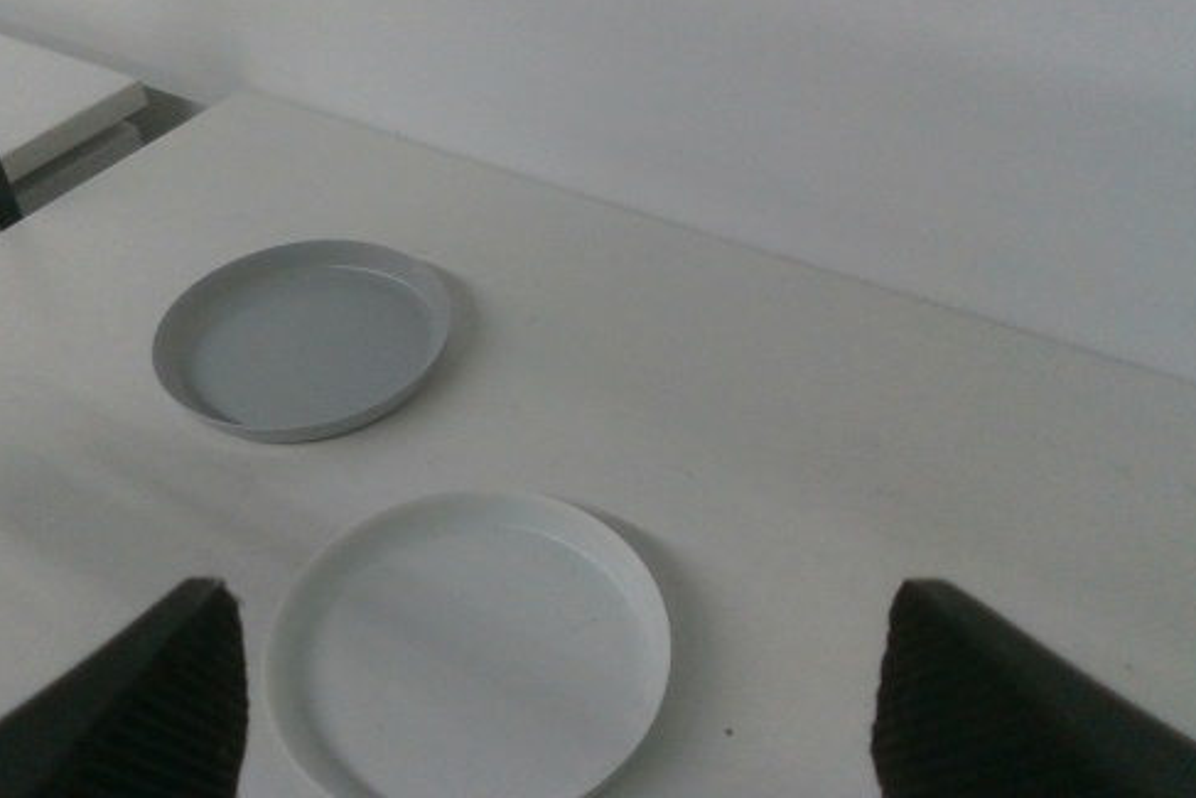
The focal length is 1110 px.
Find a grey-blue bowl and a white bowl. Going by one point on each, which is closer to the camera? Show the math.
Grey-blue bowl: pixel (305, 337), depth ≈ 70.8 cm
White bowl: pixel (467, 642), depth ≈ 52.2 cm
Depths: 52.2 < 70.8
Closer to the camera: white bowl
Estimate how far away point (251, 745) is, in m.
0.494
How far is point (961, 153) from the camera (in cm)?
63.0
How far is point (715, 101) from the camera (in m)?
0.702
